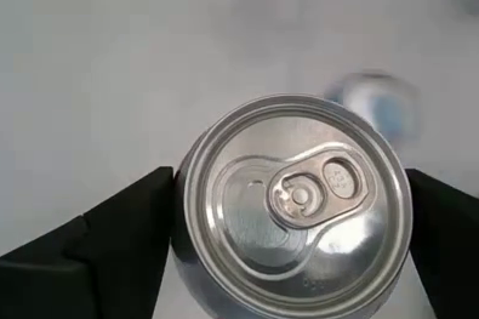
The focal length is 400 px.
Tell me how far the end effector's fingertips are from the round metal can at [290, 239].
About 0.021 m.

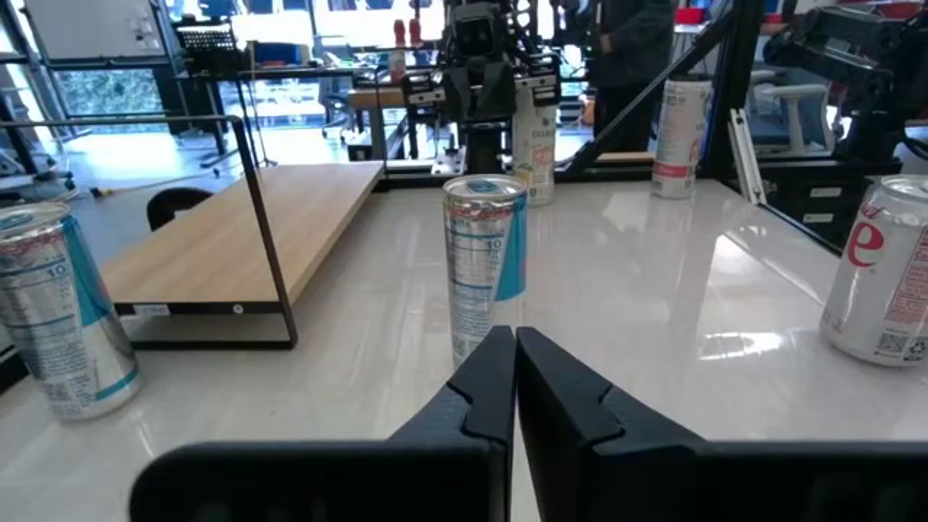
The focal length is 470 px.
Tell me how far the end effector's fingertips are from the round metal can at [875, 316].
About 0.357 m.

